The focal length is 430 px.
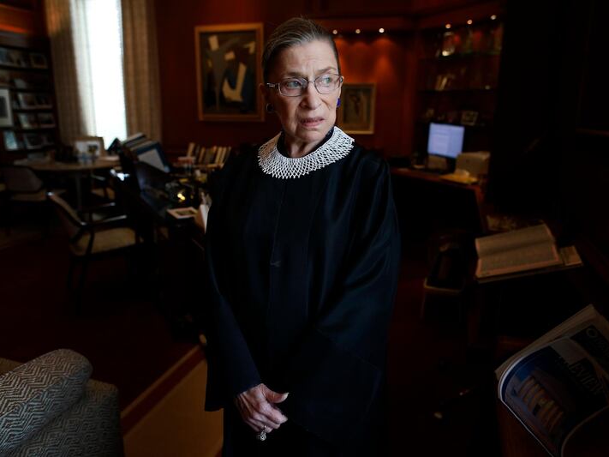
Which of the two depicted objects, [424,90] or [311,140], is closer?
[311,140]

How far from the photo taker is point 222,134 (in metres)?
6.59

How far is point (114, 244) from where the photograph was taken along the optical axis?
3334 millimetres

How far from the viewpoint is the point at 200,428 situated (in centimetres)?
207

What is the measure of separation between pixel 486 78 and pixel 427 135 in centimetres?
91

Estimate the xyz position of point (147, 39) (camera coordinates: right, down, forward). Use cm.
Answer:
(-242, -292, 666)

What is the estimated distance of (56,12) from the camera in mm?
7478

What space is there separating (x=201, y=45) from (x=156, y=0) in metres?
1.07

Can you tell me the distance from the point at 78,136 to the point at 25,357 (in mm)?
5515

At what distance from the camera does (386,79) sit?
17.6 ft

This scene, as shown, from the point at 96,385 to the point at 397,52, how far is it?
16.4ft

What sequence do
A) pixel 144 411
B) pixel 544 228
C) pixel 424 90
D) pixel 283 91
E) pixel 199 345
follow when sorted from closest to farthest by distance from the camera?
pixel 283 91 < pixel 544 228 < pixel 144 411 < pixel 199 345 < pixel 424 90

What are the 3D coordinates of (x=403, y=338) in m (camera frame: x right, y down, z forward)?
(0.66, 0.73, 2.89)

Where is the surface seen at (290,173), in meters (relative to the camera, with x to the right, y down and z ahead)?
(-0.03, -0.14, 1.09)

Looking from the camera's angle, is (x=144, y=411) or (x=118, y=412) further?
(x=144, y=411)

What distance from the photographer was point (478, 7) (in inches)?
166

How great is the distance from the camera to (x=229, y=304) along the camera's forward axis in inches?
45.0

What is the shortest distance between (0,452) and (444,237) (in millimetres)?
2669

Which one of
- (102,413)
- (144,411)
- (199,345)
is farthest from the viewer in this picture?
(199,345)

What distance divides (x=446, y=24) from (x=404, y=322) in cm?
327

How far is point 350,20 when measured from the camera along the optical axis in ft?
16.7

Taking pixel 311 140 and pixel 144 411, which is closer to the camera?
pixel 311 140

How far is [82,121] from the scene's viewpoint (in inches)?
305
